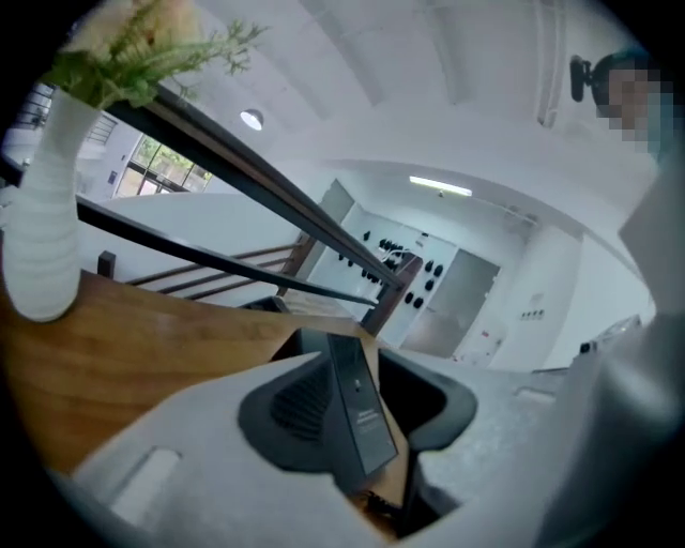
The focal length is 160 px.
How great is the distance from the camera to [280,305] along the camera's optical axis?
2.230 metres

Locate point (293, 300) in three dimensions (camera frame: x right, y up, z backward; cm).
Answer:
(-97.1, -45.7, -267.6)

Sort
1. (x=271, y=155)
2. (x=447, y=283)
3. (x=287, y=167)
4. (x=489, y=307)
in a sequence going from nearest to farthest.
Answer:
(x=489, y=307)
(x=447, y=283)
(x=287, y=167)
(x=271, y=155)

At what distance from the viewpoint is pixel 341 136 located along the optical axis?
262.9cm

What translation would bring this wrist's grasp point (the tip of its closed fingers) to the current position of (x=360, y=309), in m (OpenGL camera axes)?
(0.237, -0.845, -3.836)

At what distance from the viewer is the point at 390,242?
13.301 ft

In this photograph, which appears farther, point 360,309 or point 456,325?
point 360,309

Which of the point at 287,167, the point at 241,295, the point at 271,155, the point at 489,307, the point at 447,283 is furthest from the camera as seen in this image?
the point at 271,155

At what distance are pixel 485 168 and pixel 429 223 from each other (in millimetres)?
2446

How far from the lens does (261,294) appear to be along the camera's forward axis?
6.936ft

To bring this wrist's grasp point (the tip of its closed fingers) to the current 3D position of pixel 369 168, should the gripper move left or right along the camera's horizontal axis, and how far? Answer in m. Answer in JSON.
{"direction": "right", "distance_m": 0.295}

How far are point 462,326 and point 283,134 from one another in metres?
7.189

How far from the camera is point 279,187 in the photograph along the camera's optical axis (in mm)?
307

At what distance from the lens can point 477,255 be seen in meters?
2.905

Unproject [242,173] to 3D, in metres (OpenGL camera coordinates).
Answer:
(-0.202, 0.187, -0.242)

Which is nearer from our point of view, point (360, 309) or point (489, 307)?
point (489, 307)

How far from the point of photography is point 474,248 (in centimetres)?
295.6

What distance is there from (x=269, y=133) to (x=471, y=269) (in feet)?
21.862

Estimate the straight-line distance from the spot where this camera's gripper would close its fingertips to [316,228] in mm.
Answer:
388

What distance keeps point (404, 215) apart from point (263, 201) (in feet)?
13.629

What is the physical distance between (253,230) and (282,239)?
43.1 cm

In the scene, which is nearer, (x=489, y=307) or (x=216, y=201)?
(x=216, y=201)

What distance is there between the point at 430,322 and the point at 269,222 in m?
3.425

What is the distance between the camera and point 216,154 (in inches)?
7.60

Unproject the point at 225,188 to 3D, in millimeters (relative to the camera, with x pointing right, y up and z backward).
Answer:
(-1845, 1256, -1877)

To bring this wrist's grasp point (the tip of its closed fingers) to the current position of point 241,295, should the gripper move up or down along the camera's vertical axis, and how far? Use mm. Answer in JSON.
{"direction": "down", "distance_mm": 240}

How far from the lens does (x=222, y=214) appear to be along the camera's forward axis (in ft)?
4.612
